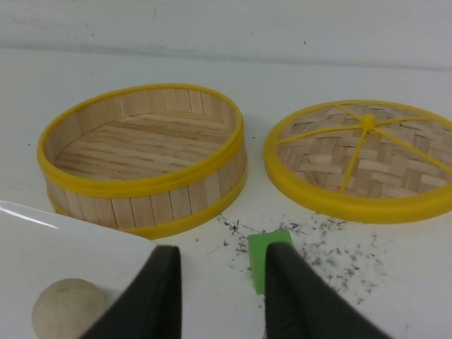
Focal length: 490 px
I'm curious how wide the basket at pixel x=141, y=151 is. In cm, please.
~19.8 cm
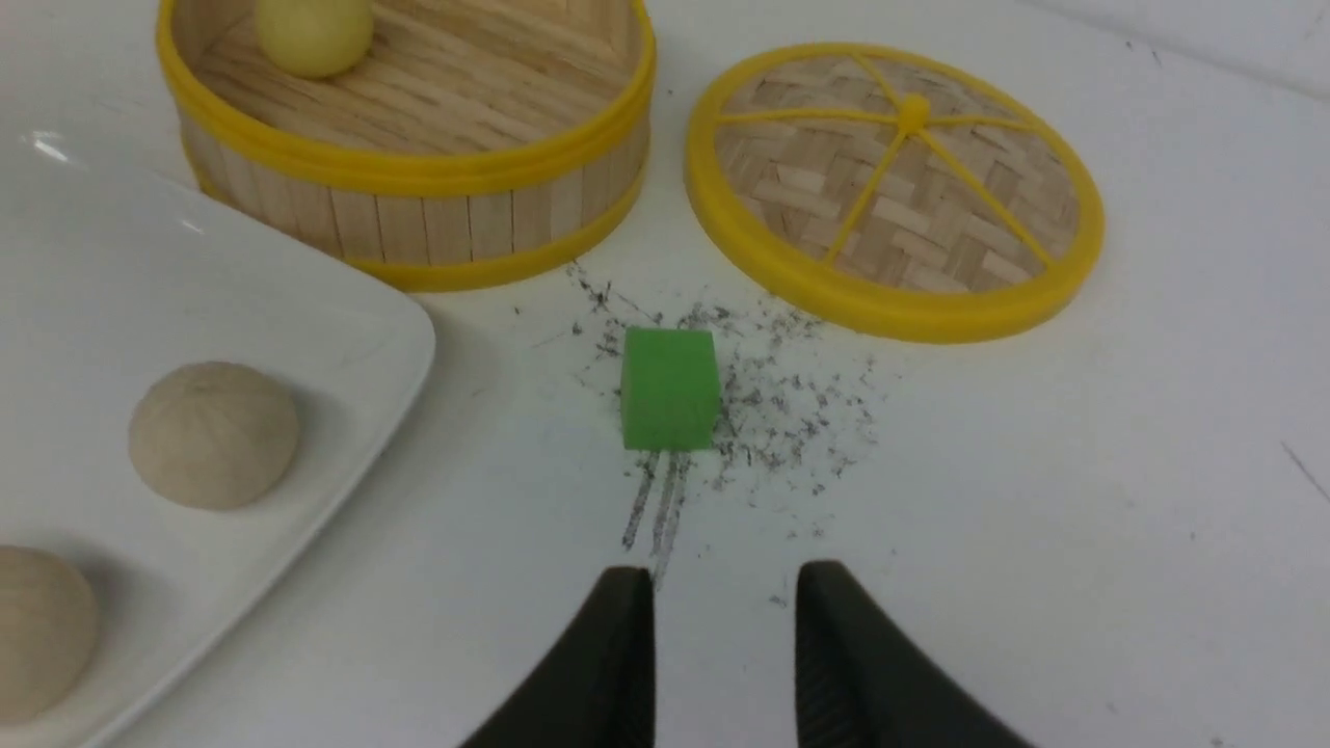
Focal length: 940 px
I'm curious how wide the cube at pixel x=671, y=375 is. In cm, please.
~3.8 cm
